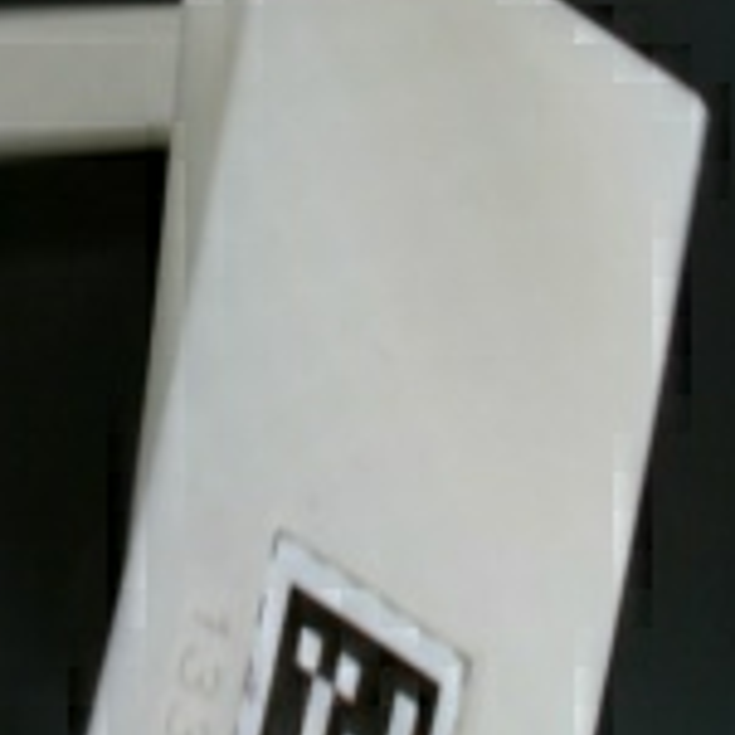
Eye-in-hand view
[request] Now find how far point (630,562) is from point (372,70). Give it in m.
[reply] 0.23 metres or so.
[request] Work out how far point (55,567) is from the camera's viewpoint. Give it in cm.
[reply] The camera is 25 centimetres from point (55,567).
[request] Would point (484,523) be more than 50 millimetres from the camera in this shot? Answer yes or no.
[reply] yes
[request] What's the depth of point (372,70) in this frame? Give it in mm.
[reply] Roughly 94 millimetres from the viewpoint.
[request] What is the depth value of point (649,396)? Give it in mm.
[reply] Approximately 95 millimetres.
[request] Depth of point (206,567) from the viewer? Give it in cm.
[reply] Roughly 9 centimetres.
